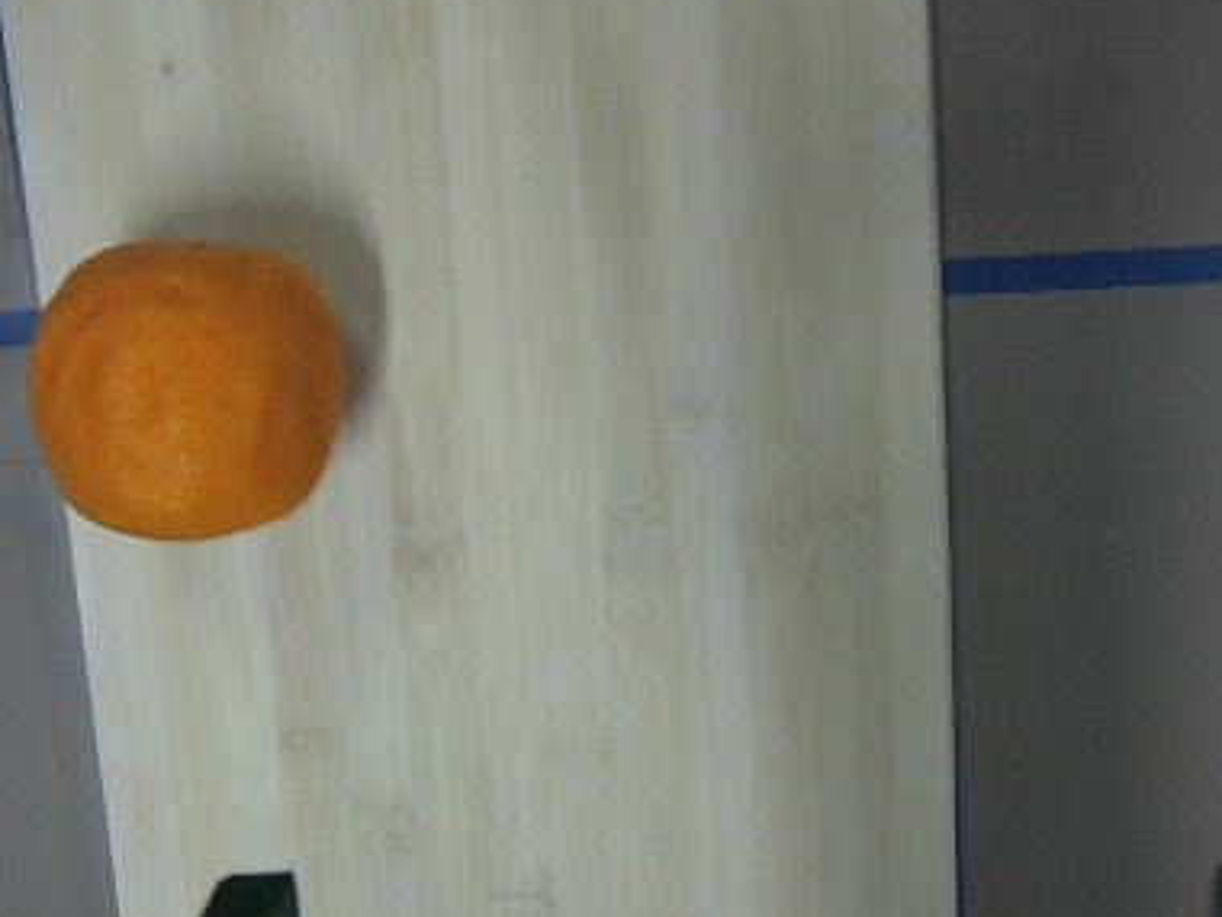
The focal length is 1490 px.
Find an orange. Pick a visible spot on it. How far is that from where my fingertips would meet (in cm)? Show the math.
Where the fingertips would meet: at (741, 907), depth ≈ 16.0 cm
Orange: at (184, 358), depth ≈ 33.4 cm
Forward = object depth - fingertip depth = 33.4 - 16.0 = 17.4 cm
Right of the fingertips ≈ -11.1 cm
Down from the fingertips ≈ -6.1 cm
Total distance = √(forward² + right² + down²) = √(17.4² + (-11.1)² + (-6.1)²) = 21.5 cm
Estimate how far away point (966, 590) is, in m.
0.419
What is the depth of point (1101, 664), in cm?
42.0
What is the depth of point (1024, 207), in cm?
39.8
